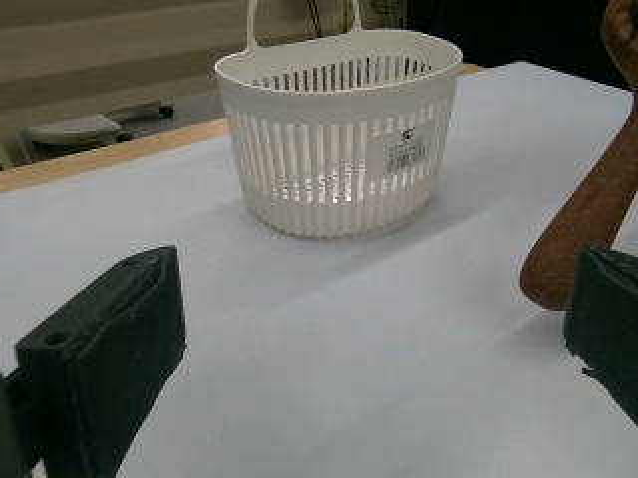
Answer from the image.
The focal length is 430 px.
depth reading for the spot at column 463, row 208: 31cm
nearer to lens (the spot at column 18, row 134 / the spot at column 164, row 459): the spot at column 164, row 459
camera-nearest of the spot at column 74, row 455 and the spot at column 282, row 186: the spot at column 74, row 455
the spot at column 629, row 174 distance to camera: 19cm
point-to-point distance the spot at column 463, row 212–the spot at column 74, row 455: 29cm
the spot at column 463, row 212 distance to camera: 31cm
